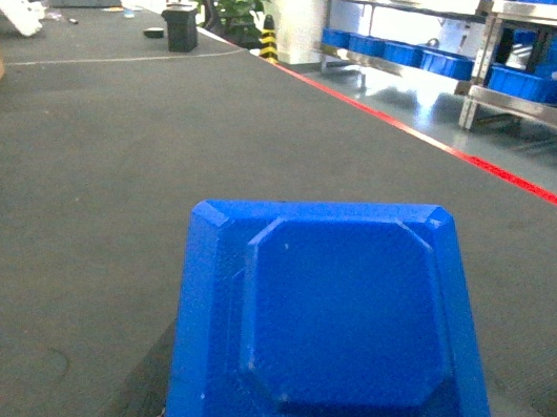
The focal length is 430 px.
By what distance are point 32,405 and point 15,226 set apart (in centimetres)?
27.2

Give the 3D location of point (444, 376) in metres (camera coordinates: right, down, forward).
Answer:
(0.024, 0.025, 0.062)

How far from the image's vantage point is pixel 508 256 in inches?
19.51

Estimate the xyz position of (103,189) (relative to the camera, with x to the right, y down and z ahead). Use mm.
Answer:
(-246, -27, 592)

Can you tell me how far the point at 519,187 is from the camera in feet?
2.159

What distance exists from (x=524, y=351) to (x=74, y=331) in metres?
0.393

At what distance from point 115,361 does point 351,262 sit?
32.7 centimetres

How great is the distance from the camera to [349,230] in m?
0.066

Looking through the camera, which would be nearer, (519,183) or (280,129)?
(519,183)

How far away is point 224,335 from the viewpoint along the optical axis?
0.204ft

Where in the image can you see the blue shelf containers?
(530,85)

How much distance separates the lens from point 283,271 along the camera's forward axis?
0.208ft

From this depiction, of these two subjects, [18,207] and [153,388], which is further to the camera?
[18,207]

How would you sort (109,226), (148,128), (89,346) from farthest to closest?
(148,128), (109,226), (89,346)

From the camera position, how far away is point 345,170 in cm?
68.7

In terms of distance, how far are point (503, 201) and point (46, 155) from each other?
70.9 centimetres

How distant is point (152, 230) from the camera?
1.656ft

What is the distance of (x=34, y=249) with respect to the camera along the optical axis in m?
0.461
